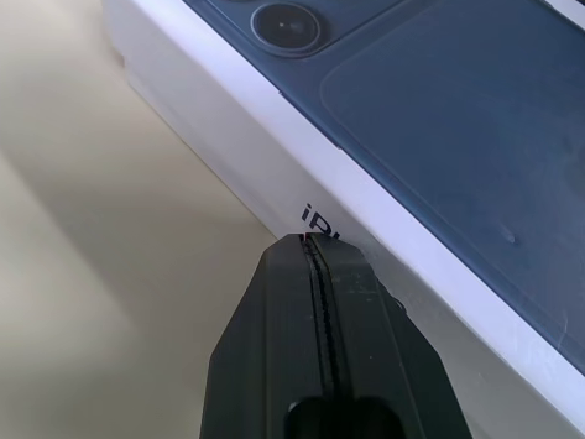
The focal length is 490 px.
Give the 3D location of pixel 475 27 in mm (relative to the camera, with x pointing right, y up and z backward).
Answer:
(43, 45, -116)

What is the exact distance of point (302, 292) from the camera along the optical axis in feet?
0.236

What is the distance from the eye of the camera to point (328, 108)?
0.318 ft

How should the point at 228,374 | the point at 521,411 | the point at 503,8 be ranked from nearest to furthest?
the point at 228,374 < the point at 521,411 < the point at 503,8

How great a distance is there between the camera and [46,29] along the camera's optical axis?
0.439 feet

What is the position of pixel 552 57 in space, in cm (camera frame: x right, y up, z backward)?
(6.1, 3.8, -11.7)

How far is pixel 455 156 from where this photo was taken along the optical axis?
97 mm

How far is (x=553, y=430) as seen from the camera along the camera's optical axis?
0.277ft

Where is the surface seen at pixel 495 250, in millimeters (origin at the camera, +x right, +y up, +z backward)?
(37, -6, -90)

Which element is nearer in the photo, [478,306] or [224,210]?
[478,306]

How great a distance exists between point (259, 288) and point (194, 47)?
53mm

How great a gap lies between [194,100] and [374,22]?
0.044 metres

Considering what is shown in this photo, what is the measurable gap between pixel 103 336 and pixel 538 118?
106 mm

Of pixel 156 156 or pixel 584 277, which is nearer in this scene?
pixel 584 277

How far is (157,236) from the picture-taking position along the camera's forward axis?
0.389 ft

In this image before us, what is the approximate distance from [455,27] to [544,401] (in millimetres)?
82

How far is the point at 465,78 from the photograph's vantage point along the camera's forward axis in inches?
4.25

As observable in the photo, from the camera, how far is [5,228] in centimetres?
11.0

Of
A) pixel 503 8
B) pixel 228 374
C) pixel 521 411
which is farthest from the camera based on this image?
pixel 503 8

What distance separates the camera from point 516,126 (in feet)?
0.343

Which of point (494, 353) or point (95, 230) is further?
point (95, 230)

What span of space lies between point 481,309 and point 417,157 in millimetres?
30
